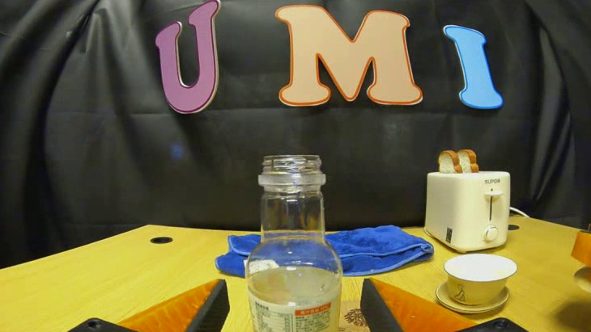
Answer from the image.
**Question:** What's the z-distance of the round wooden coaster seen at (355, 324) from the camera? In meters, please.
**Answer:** About 0.213 m.

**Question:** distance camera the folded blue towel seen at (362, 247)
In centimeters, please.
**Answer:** About 39.2 cm.

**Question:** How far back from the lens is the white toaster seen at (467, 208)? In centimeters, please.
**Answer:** About 38.1 cm.

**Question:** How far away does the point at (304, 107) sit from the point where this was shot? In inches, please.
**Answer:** About 24.0 in.

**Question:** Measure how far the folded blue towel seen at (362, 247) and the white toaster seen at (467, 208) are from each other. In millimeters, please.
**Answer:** About 208 mm.

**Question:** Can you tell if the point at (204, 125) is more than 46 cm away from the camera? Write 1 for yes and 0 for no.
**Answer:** 1

